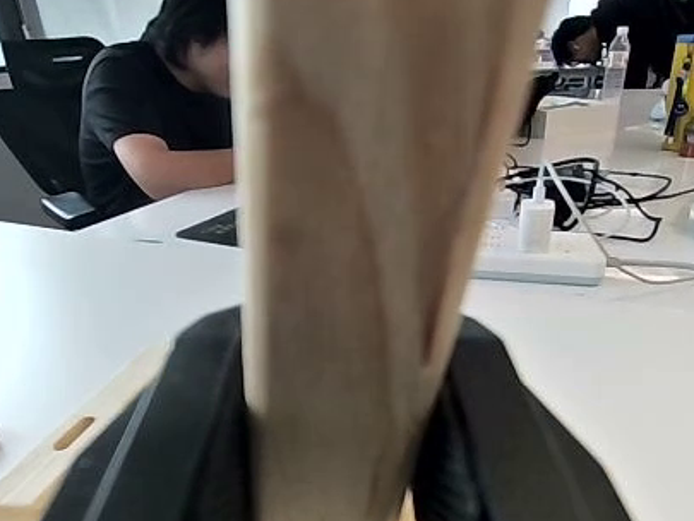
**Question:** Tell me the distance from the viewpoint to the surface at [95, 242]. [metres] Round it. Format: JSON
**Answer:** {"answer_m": 0.62}

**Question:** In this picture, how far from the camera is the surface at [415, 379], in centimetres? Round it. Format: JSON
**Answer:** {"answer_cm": 6}

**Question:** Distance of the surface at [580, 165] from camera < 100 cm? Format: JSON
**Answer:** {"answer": true}

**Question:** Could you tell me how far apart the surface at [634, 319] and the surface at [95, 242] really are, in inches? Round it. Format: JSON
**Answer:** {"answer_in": 23}

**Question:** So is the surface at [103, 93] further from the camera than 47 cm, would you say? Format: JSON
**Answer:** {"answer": true}

